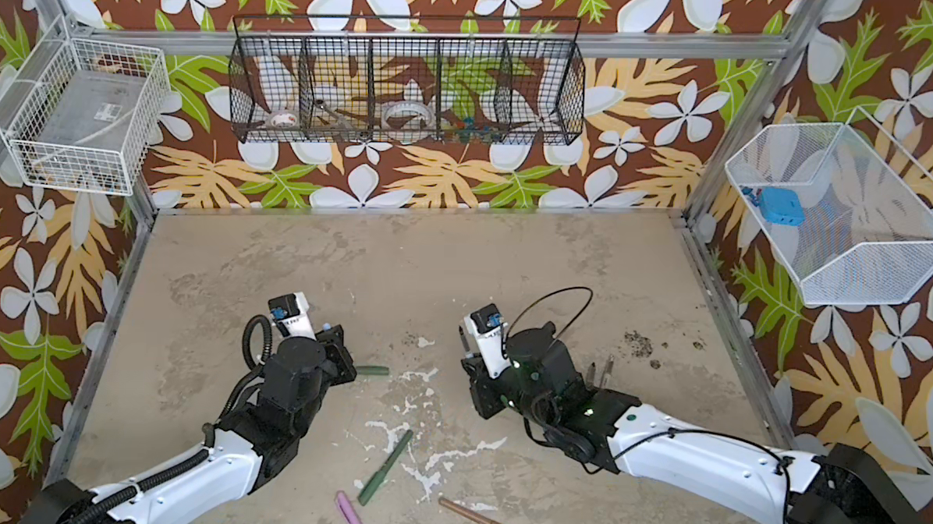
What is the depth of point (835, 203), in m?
0.86
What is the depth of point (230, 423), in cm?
63.7
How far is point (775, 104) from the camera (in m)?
1.01
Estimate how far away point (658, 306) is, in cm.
107.7
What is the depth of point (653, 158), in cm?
116.5
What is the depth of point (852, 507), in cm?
48.4
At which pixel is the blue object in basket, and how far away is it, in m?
(784, 207), 0.873 m
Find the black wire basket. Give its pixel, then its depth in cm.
(374, 78), 98.5 cm
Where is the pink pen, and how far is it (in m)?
(342, 499), 0.847 m
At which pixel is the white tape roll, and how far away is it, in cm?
(413, 118), 109.4 cm
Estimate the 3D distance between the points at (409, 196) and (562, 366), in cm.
66.9
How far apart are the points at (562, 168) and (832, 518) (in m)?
0.85
